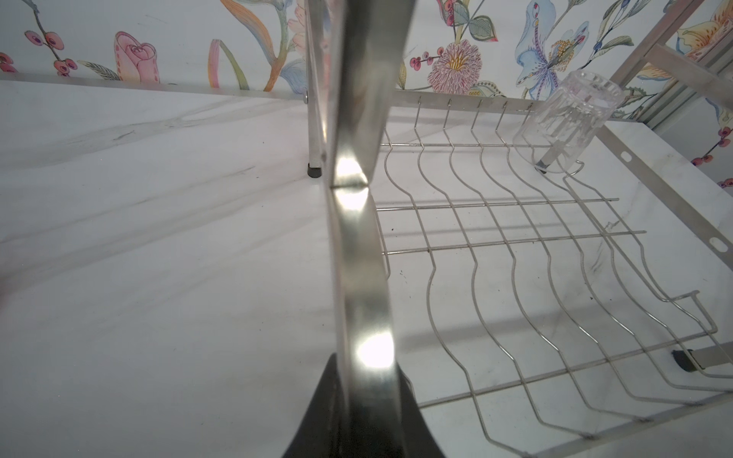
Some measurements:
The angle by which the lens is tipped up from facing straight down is 36 degrees.
